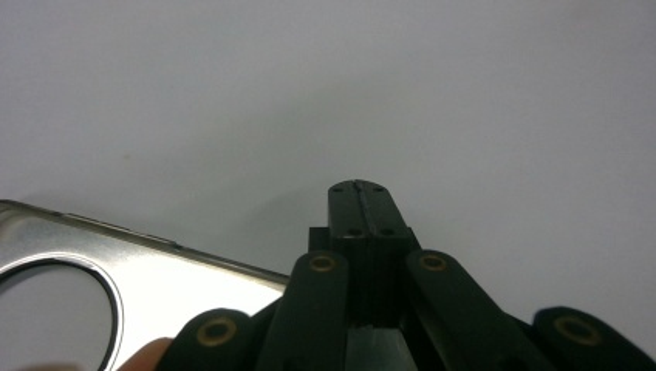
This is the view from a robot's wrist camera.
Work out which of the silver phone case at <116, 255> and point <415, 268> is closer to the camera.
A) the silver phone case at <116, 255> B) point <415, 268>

B

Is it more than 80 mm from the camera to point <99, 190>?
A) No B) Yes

B

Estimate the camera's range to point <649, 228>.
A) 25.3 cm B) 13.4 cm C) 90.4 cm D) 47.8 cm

B

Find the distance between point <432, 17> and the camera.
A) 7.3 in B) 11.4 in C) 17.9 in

A

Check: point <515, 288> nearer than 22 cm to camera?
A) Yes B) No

A

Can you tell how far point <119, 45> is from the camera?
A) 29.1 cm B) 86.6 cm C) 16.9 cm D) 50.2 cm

C

